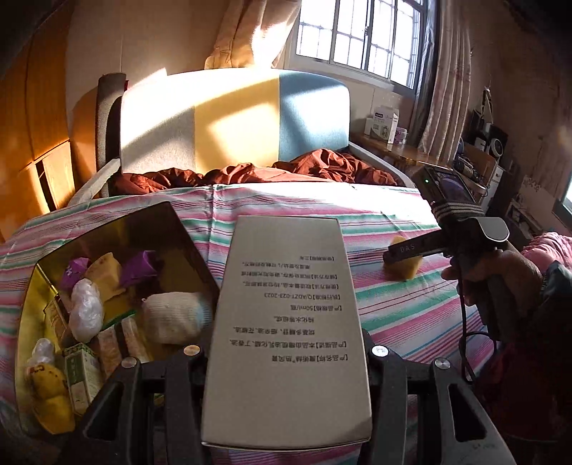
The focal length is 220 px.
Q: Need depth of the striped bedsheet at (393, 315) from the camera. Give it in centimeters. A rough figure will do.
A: 24
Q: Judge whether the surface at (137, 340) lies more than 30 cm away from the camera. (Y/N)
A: N
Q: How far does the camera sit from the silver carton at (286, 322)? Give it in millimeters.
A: 80
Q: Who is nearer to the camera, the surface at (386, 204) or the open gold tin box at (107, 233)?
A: open gold tin box at (107, 233)
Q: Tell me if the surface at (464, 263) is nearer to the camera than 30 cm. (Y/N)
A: Y
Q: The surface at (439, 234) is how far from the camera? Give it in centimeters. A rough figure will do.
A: 18
